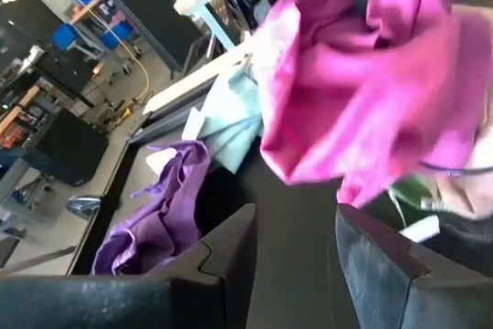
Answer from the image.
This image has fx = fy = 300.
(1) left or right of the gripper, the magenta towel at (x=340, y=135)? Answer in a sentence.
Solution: Aligning the TCP with the magenta towel at (x=340, y=135) requires a shift to the right.
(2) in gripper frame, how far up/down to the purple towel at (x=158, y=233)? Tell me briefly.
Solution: Shift 4.5 inches down.
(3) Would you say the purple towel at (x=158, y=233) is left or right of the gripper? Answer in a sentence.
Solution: From the hand's current position, the purple towel at (x=158, y=233) is to the left.
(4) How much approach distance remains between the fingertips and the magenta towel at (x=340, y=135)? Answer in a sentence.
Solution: The fingertips would draw level with the magenta towel at (x=340, y=135) after a forward move of 1.3 inches.
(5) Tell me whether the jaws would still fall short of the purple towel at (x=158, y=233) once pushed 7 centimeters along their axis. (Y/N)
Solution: Y
